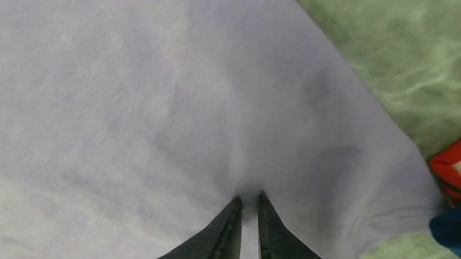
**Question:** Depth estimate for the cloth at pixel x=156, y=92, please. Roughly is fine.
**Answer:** 4 inches

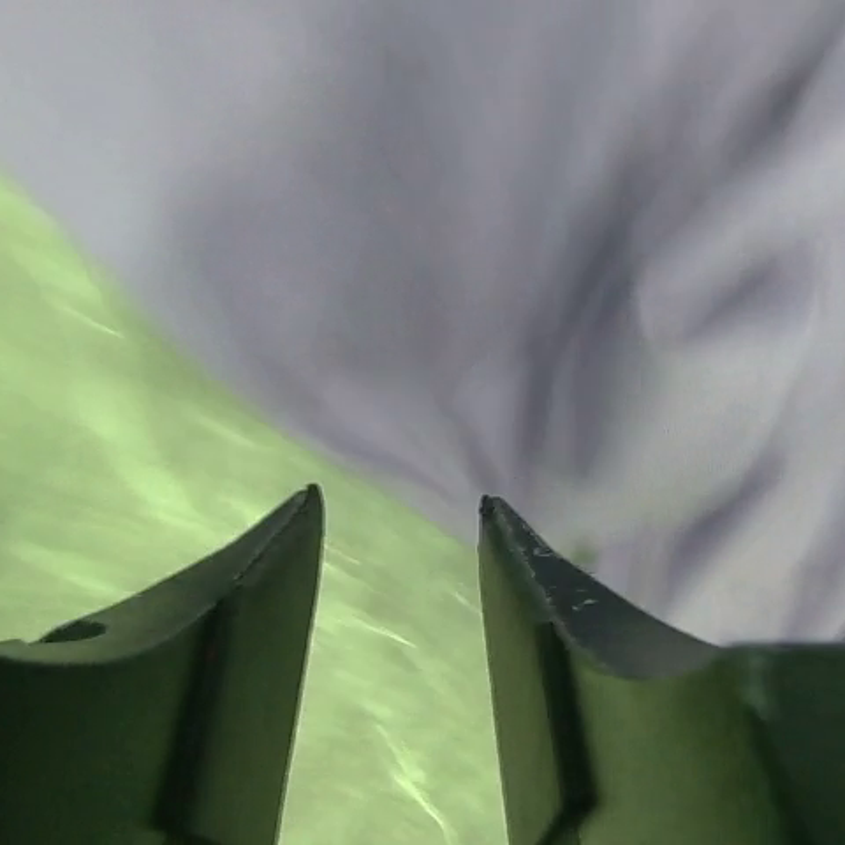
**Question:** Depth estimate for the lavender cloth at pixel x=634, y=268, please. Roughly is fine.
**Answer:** 7 inches

